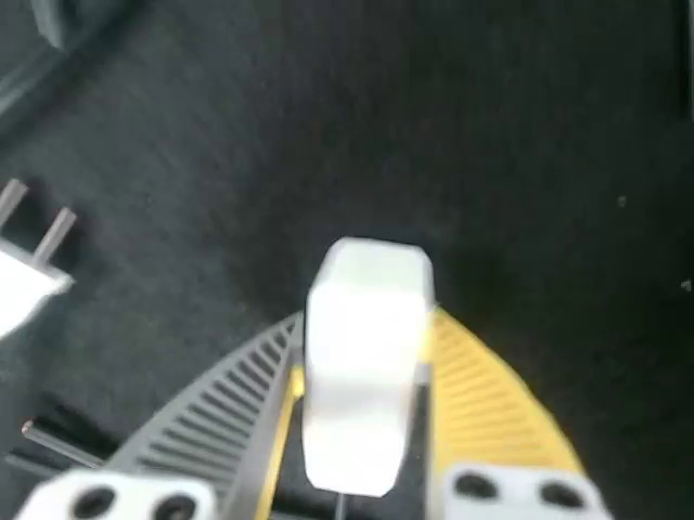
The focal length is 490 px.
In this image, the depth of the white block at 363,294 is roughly 9.6 centimetres.
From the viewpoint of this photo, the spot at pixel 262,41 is 10.0 centimetres away.
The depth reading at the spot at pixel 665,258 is 10.9 centimetres.
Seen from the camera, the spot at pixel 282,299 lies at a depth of 11.8 centimetres.
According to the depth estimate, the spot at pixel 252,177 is 10.9 centimetres from the camera.
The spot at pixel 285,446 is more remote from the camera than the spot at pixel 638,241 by 2.3 centimetres.
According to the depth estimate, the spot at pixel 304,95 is 10.3 centimetres from the camera.
